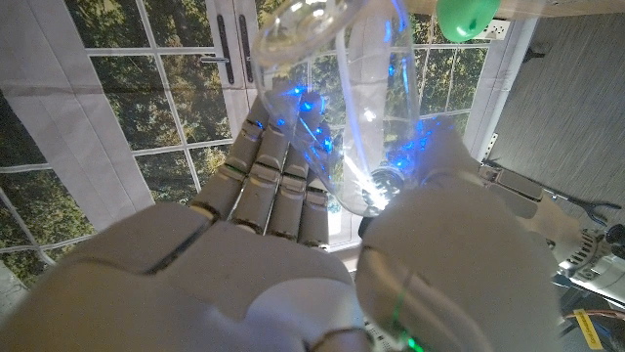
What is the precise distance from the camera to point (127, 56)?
44.2 cm

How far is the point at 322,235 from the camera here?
0.11 meters

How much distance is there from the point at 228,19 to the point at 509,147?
203.1cm

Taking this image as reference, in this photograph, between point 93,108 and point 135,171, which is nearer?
point 93,108

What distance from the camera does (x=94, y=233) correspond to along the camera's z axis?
1.900ft

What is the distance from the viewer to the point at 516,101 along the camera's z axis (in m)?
1.55

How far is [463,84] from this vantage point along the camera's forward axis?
768mm

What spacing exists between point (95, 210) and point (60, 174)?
0.10 meters

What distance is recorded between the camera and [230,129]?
22.50 inches

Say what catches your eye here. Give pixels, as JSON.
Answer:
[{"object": "clear bottle", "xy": [366, 109]}]

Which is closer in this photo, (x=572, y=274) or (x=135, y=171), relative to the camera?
(x=572, y=274)

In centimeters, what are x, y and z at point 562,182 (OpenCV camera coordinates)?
(154.2, -0.9, 137.3)

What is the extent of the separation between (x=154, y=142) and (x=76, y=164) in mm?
166

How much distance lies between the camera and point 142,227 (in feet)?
0.20

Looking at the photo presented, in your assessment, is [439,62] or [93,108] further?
[439,62]

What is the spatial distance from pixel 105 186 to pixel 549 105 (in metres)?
2.19

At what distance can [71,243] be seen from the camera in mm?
573

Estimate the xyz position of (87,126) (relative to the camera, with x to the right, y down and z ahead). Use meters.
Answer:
(-0.493, -0.114, 0.471)
